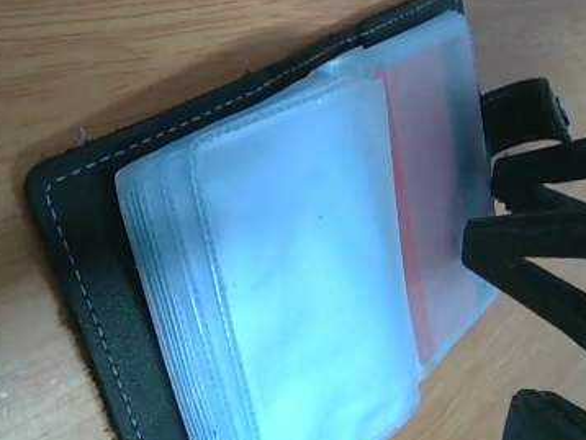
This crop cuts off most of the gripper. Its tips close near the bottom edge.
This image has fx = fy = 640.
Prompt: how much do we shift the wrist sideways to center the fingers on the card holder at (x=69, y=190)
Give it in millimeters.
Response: Left: 26 millimeters

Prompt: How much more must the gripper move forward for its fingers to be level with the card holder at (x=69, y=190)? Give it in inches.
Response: 1 inch

